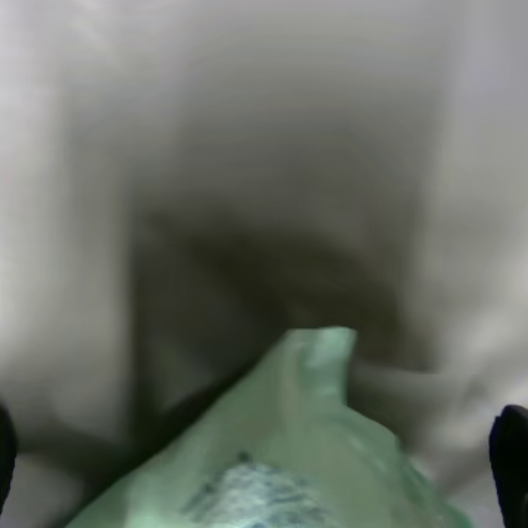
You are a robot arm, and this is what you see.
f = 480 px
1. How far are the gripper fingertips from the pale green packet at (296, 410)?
The gap from the gripper tips to the pale green packet at (296, 410) is around 2.2 centimeters.
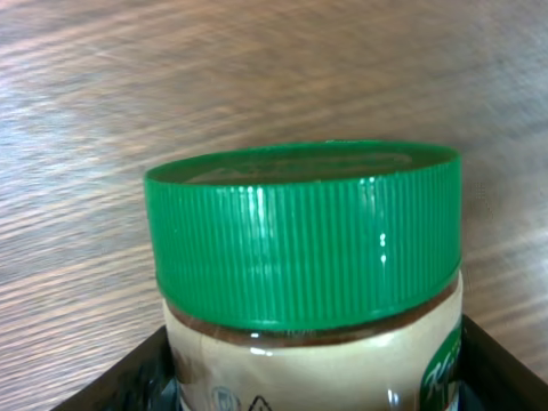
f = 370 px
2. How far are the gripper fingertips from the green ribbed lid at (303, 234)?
The gap from the gripper tips to the green ribbed lid at (303, 234) is around 4.6 centimeters.
